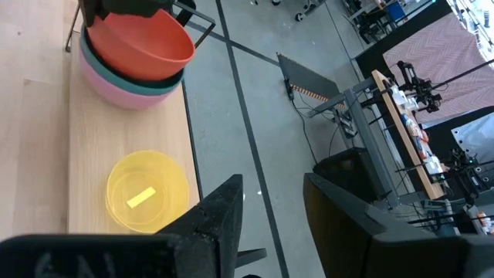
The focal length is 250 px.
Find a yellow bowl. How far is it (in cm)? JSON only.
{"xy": [147, 201], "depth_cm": 38.1}
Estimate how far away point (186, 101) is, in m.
1.701
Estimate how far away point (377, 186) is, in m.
2.024
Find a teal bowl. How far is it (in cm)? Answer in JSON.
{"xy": [144, 88], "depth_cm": 34.4}
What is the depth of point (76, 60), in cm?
39.0
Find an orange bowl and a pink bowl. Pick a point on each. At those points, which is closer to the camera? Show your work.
Orange bowl: pixel (141, 51), depth ≈ 30.0 cm
Pink bowl: pixel (126, 100), depth ≈ 35.7 cm
Comparison: 30.0 < 35.7
Closer: orange bowl
